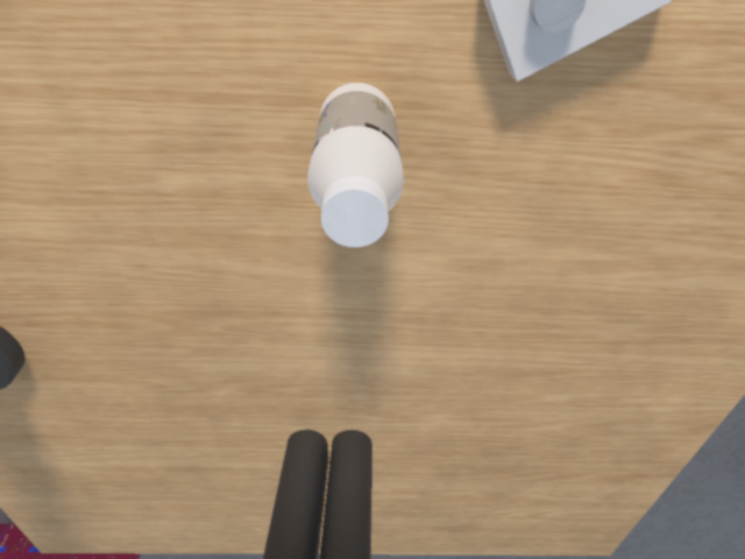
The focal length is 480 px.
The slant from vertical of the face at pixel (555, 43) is 90 degrees.
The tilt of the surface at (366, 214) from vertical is 90 degrees.
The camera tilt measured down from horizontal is 51 degrees.
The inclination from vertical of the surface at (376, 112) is 0 degrees.
